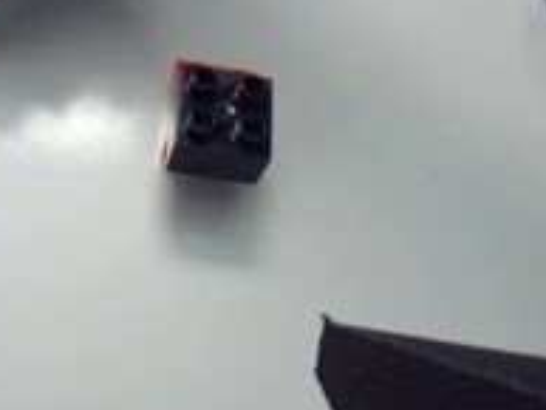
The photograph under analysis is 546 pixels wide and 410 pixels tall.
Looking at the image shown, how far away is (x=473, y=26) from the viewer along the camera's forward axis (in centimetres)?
31.4

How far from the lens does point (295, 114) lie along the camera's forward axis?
0.850 feet

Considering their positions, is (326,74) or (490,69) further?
(490,69)

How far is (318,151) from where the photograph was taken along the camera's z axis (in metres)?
0.26

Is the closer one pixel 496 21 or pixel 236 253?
pixel 236 253

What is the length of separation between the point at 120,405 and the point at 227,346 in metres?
0.04

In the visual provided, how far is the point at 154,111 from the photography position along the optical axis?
241 millimetres

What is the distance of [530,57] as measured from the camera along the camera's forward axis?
318 mm

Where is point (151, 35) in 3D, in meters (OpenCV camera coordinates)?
(-0.049, -0.070, 0.255)

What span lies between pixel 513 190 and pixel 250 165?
138mm

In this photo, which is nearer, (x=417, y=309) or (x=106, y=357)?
(x=106, y=357)

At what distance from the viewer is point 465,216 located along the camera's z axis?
265 millimetres

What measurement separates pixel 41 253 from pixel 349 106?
0.14 m

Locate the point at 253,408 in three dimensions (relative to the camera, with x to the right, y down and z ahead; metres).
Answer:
(-0.005, 0.068, 0.209)

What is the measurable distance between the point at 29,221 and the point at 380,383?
0.15 m

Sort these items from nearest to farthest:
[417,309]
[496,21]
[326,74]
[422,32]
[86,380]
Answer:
[86,380]
[417,309]
[326,74]
[422,32]
[496,21]

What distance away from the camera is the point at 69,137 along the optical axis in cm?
22.7

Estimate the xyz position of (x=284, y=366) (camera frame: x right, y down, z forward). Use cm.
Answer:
(0.5, 5.5, 21.8)

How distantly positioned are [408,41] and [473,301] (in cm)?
12.3

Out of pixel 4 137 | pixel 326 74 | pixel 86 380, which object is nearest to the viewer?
pixel 86 380

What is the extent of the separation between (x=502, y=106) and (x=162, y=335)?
0.637 feet

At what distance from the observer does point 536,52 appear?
0.32 m

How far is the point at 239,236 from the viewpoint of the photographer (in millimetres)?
232
